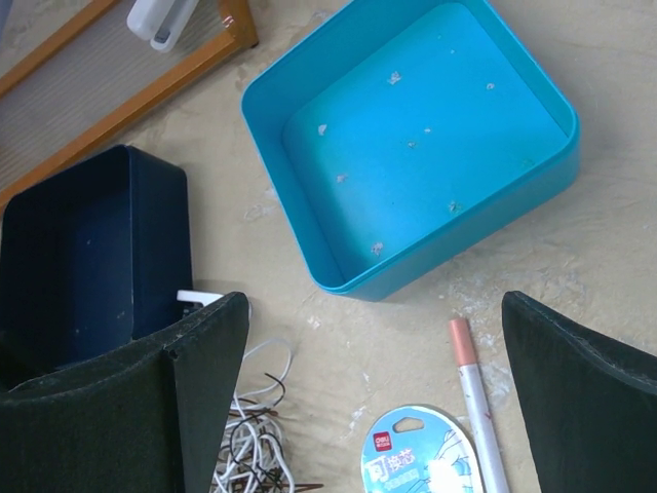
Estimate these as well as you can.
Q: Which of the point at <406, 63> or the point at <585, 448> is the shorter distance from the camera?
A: the point at <585, 448>
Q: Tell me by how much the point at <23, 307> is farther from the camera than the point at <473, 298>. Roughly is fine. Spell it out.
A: seventeen centimetres
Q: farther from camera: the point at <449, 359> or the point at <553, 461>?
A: the point at <449, 359>
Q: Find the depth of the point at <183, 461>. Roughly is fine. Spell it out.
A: ten centimetres
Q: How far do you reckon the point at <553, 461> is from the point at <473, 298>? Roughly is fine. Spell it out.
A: twenty centimetres
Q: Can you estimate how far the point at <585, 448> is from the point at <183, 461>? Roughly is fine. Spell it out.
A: nine centimetres
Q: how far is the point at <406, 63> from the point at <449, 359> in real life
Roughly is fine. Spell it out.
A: twenty-three centimetres
